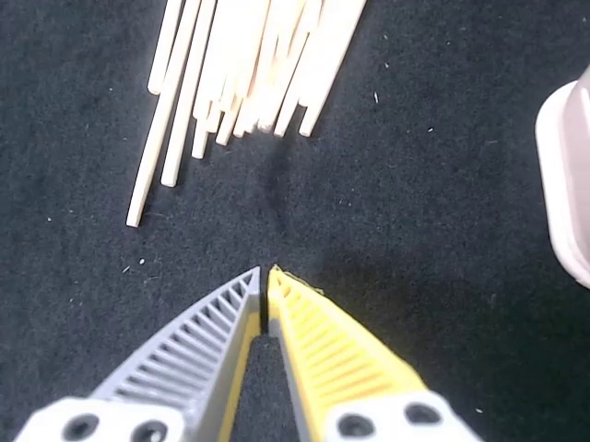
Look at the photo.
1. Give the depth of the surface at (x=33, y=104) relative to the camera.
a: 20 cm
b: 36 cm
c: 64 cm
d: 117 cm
a
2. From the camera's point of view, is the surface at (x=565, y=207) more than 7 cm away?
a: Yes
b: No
a
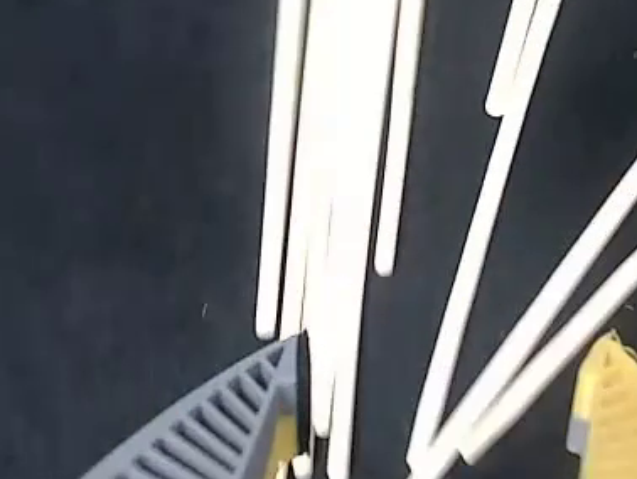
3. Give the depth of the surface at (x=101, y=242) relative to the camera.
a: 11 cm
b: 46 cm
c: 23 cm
c
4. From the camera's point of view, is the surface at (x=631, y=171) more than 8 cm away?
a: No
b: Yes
b
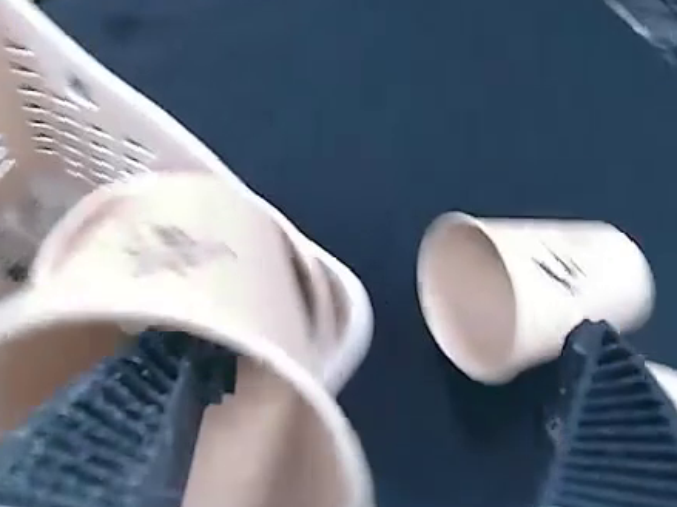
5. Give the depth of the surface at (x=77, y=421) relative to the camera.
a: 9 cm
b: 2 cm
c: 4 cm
a
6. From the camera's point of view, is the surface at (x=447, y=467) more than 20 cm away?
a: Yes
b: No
a
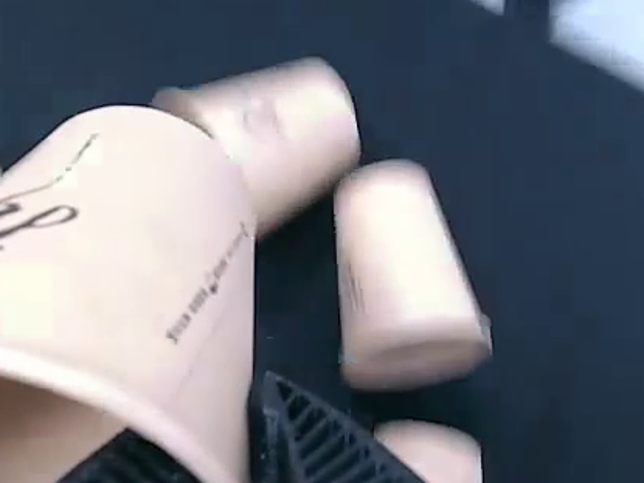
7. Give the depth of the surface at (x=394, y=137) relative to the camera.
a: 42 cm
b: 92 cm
a
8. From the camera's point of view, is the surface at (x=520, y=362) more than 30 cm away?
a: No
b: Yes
b
